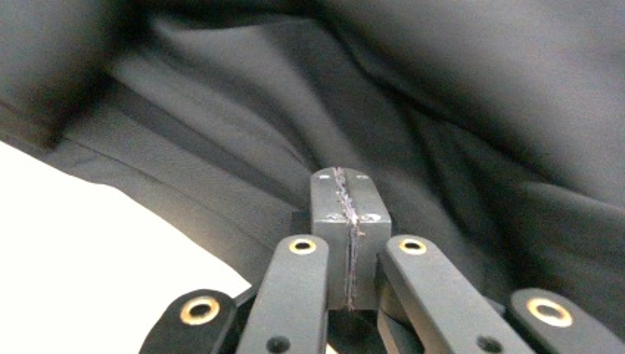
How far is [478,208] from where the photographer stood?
0.12m

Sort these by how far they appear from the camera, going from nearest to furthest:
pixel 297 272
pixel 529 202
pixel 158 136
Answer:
pixel 297 272
pixel 529 202
pixel 158 136

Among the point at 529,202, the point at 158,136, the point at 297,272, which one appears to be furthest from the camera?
the point at 158,136

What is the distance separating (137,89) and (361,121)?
0.323ft

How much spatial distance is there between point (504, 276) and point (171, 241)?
0.12m

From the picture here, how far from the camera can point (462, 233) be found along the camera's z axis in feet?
0.39

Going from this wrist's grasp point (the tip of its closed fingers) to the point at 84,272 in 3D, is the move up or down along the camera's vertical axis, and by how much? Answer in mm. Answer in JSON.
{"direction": "down", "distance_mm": 27}

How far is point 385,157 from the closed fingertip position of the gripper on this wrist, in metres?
0.03

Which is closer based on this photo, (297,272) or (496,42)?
(297,272)

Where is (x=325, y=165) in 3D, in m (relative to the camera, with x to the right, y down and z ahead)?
(0.005, -0.004, 0.126)

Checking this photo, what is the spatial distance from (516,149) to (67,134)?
0.17 m

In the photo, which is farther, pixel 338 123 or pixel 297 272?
pixel 338 123

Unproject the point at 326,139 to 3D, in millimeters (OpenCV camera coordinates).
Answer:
(6, -15, 128)

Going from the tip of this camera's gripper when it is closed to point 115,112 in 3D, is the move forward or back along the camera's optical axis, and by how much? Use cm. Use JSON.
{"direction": "forward", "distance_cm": 3.4}

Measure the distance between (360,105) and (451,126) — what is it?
36 mm

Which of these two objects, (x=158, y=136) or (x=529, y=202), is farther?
(x=158, y=136)

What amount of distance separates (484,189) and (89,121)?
0.542 ft

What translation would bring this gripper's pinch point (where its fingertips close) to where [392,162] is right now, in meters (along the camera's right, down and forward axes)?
(0.024, -0.012, 0.016)

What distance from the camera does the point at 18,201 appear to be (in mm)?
126

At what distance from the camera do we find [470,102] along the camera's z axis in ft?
0.35

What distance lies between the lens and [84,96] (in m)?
0.14

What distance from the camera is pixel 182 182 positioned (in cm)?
11.9

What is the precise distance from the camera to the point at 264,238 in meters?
0.11

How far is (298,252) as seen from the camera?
68 millimetres

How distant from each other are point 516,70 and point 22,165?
0.18 meters

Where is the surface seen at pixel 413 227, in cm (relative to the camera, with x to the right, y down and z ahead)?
(3.8, 1.9, 11.8)

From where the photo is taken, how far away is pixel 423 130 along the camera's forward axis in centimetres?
12.7
